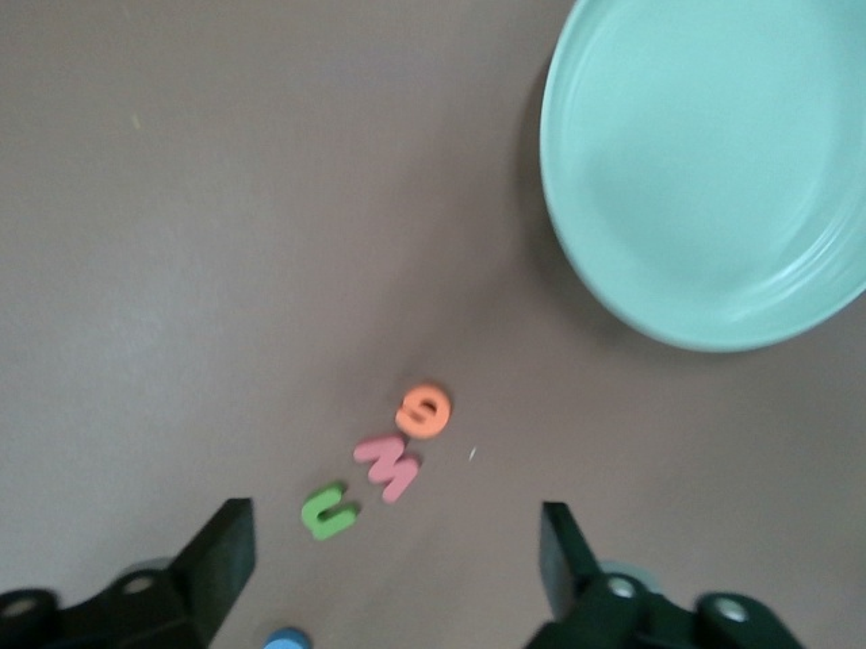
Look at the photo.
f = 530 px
Q1. how far is the blue plate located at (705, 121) in front of gripper along the direction its pointing
Give it in inches. Round it. Answer in a sentence.
A1. Moving straight along its axis, the tool tip reaches the level of the blue plate after 4 inches.

Q2. In the eye-in-hand camera, how far vertically is the blue plate from the gripper's approach line, in inches? Round it. Answer in a sentence.
A2. In gripper coordinates, the vertical delta from the gripper's pointing axis to the blue plate is 6 inches up.

Q3. Relative to the hand, does the blue plate fall on the left or right? Answer in a sentence.
A3. Compared with the jaws, the blue plate is off to the right.

